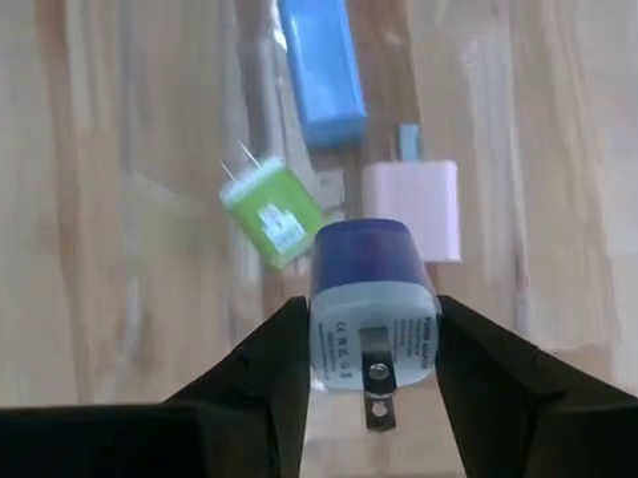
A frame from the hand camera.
Question: I'd like to know the distance between the spot at (617, 339) and the blue-and-white plug near (371, 312). [cm] Just the number.
Answer: 18.3

Question: how far between the spot at (124, 384) and the spot at (1, 120)
[cm] Just the number.
Answer: 15.0

Question: Which has the larger distance to the camera, the blue-and-white plug near (371, 312) or the spot at (218, 52)?
Answer: spot at (218, 52)

Question: does the spot at (600, 339) sit further than 43 cm away from the lens
Write 1 for yes and 0 for no.
Answer: 0

Question: Guess how far the spot at (136, 149) is from the lens. [cm] Just the number.
Answer: 22.2

Question: What's farther from the viewpoint: the spot at (282, 368) or the spot at (1, 120)?
Answer: spot at (1, 120)

Question: What depth would a depth sensor at the camera report for the spot at (617, 339) (cm)? Just the number.
Answer: 20.7

Question: What's the distance to the spot at (124, 384) from the camera position (cm)? Just the number.
Answer: 21.6

